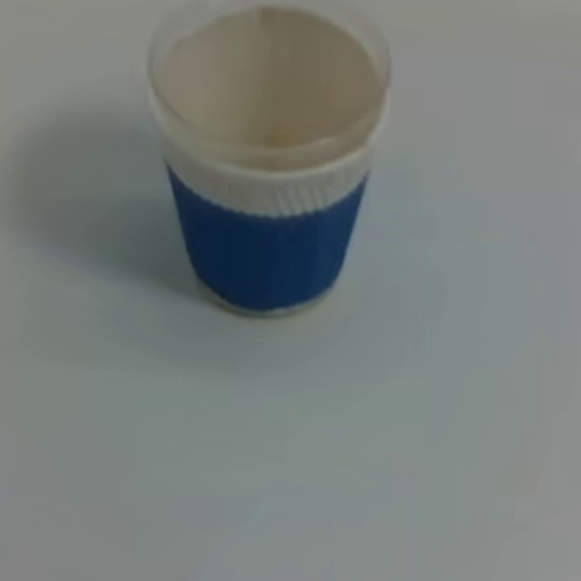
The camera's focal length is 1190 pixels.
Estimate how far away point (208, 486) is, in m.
0.382
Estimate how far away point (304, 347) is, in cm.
41.7
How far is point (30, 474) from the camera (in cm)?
38.4
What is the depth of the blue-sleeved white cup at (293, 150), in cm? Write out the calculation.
Actual size ≈ 6.2 cm
Edges: (165, 150), (370, 150)
Apparent size = 370 − 165 = 205 px
Depth = focal length × actual size ÷ apparent size = 1190 × 6.2 ÷ 205 = 36.0 cm
